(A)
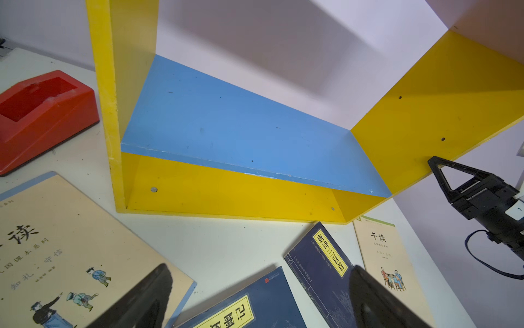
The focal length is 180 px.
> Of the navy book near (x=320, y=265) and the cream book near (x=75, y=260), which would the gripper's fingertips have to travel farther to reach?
the navy book
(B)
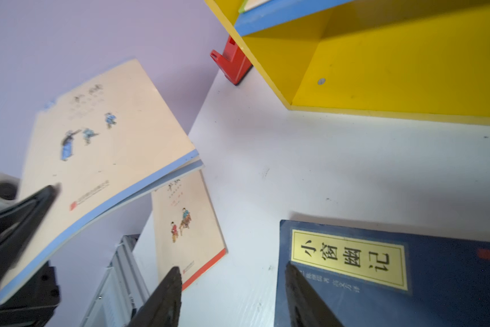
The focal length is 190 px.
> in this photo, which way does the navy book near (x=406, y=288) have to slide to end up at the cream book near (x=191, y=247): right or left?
left
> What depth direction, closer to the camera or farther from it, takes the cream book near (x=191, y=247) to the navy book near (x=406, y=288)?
closer
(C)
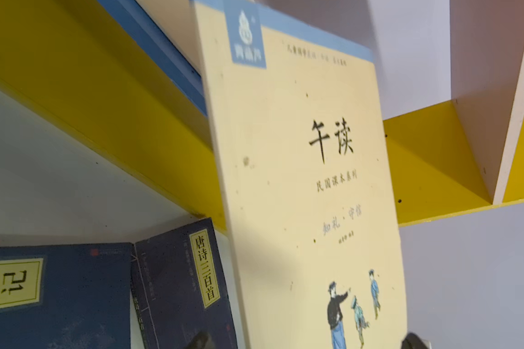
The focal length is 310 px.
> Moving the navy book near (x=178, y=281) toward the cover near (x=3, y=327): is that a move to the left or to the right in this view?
left
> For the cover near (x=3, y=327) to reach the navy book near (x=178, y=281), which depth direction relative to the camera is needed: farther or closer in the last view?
farther
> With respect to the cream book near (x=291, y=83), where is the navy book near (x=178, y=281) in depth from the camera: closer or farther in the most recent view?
farther
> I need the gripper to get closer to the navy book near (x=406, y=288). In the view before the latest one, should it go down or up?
down
